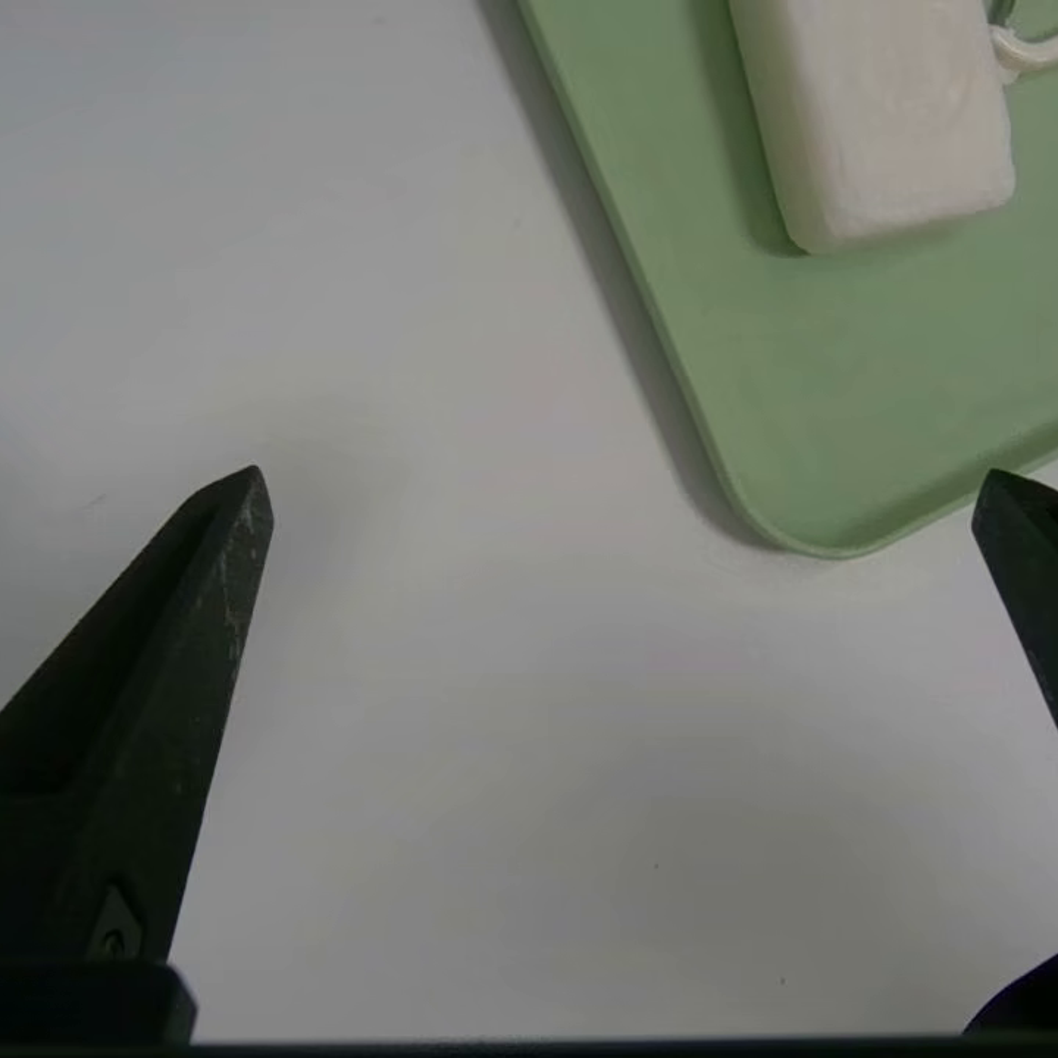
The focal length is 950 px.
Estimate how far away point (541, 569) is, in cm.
25.2
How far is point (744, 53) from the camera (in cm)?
25.2
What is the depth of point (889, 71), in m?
0.244
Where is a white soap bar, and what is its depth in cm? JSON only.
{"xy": [876, 83], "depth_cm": 24.4}
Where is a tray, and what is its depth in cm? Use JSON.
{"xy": [914, 362], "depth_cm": 27.3}
